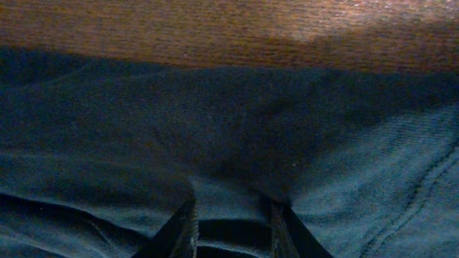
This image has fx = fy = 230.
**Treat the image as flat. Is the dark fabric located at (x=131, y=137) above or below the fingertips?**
The dark fabric located at (x=131, y=137) appears above the fingertips in the image.

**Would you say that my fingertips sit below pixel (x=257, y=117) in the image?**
Yes.

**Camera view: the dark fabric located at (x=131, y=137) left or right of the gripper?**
Left, I think.

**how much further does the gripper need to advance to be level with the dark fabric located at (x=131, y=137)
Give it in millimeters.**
Approximately 7 millimeters.

